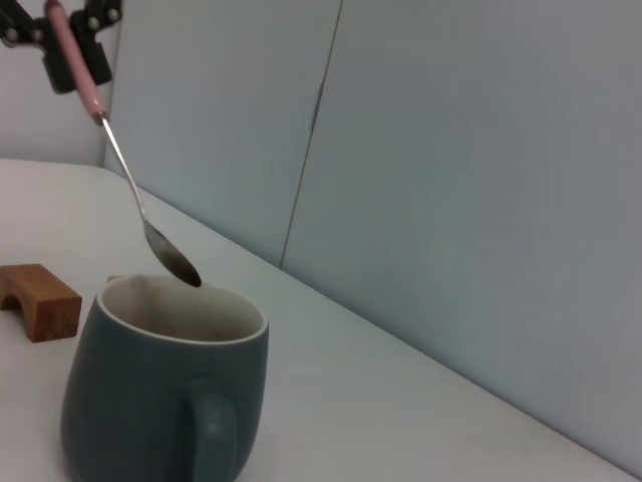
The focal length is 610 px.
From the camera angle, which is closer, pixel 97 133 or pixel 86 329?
pixel 86 329

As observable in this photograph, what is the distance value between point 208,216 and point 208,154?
7.8 centimetres

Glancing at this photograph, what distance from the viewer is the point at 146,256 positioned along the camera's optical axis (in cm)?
59.7

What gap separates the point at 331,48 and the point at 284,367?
1.091ft

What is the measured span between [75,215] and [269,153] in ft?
0.725

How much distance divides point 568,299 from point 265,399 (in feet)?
0.781

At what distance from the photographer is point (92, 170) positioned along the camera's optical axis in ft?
2.903

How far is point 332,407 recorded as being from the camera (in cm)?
40.9

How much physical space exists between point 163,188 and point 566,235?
55.0 cm

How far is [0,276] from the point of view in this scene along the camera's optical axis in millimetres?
412

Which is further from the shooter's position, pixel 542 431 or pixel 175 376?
pixel 542 431

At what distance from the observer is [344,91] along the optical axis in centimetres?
60.3

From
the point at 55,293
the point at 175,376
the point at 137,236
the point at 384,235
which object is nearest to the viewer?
the point at 175,376

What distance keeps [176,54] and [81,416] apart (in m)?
0.621

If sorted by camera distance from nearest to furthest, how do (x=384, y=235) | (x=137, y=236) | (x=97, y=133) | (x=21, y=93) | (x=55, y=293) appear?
(x=55, y=293), (x=384, y=235), (x=137, y=236), (x=21, y=93), (x=97, y=133)

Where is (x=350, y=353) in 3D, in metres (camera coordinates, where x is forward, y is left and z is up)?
(0.499, -0.019, -0.092)

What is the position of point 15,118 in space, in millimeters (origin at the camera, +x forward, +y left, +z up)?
(823, 418, 165)

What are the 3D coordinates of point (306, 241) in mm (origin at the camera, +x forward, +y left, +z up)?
(649, 23, 1)

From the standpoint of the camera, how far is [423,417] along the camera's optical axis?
429mm

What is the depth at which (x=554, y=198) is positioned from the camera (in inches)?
18.29

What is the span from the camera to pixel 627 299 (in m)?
0.432

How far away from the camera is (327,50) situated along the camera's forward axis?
2.021ft

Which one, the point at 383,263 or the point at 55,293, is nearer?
the point at 55,293
